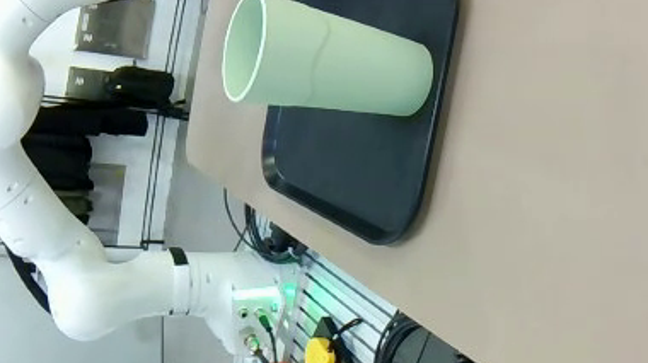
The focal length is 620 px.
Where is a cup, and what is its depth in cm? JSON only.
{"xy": [294, 53], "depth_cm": 43.1}
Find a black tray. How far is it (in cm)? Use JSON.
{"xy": [350, 166], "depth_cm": 61.9}
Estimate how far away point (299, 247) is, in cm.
99.2
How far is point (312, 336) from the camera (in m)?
0.914
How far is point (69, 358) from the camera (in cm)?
447.6
